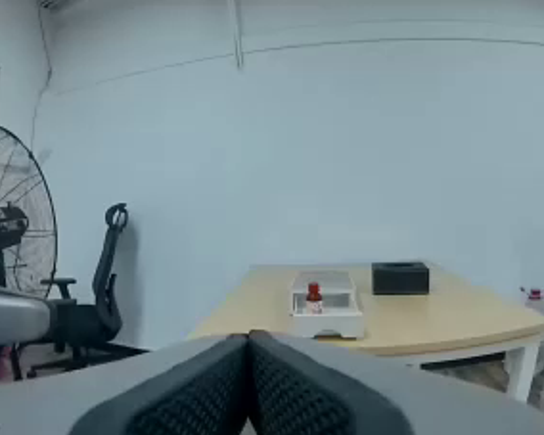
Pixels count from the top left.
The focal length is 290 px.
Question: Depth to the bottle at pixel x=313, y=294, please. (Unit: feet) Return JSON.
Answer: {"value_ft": 2.6}

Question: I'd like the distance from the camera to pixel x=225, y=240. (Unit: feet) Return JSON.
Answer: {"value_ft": 5.9}

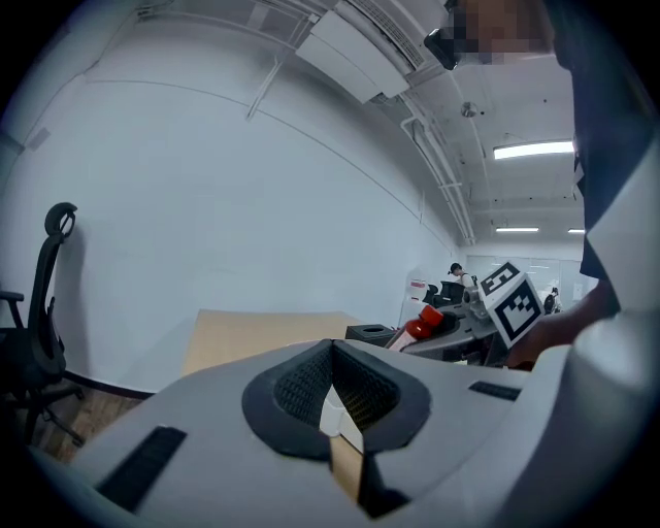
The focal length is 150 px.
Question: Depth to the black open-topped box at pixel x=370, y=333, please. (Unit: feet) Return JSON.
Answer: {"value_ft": 1.9}

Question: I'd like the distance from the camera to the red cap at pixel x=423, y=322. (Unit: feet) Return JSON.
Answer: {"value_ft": 0.6}

